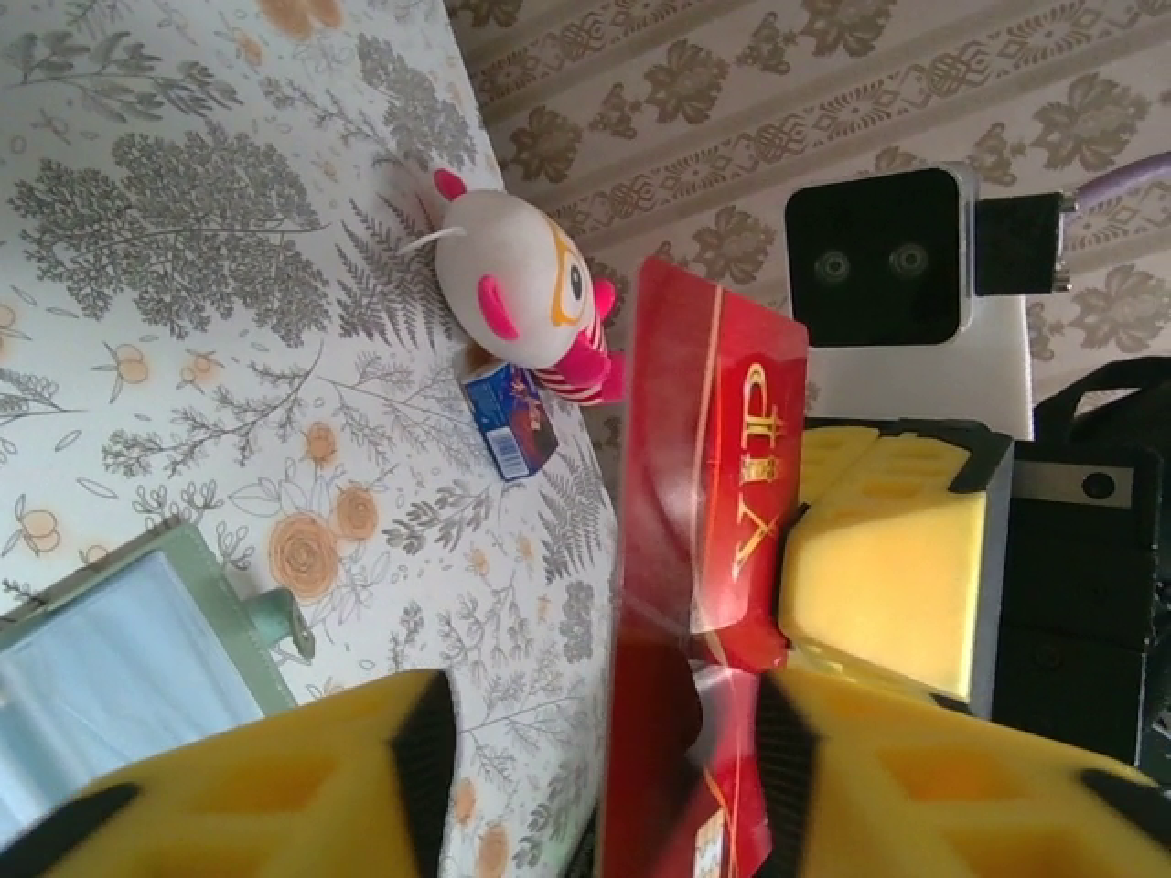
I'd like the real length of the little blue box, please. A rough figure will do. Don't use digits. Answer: seven centimetres
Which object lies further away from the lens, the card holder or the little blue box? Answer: the little blue box
